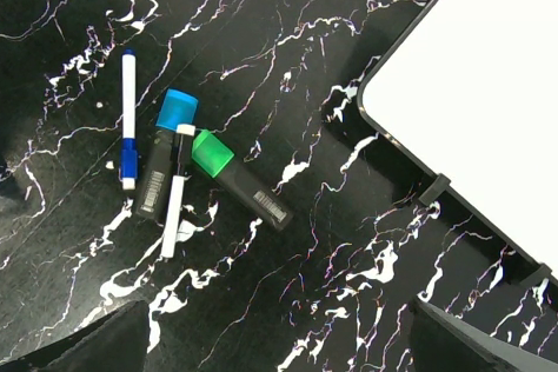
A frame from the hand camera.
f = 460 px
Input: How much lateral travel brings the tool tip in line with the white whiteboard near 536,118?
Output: Right by 218 millimeters
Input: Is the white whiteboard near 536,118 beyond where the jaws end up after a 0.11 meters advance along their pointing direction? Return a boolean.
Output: True
